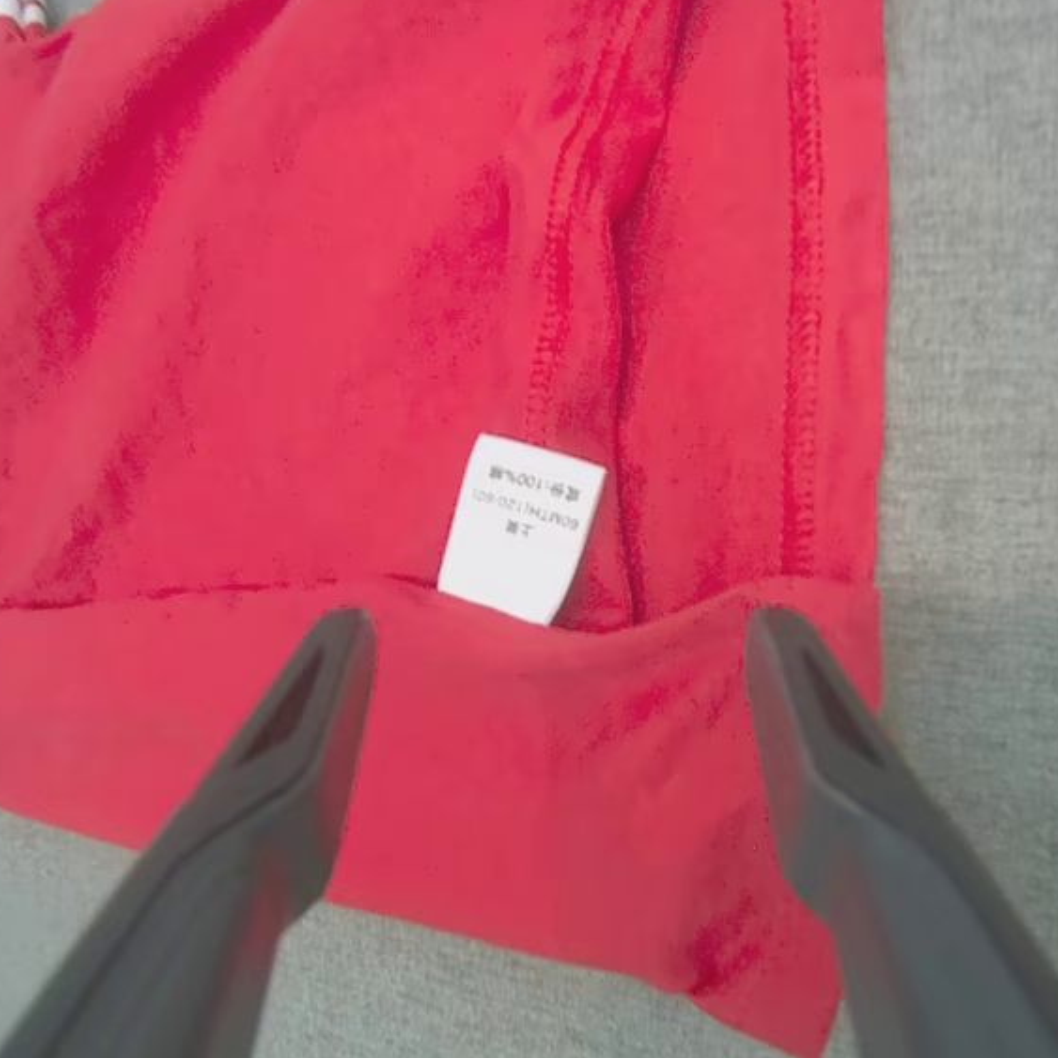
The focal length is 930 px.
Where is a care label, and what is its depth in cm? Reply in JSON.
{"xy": [519, 529], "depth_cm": 17.0}
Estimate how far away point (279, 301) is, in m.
0.210
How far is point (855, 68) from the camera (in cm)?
16.5
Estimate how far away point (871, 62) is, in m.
0.164
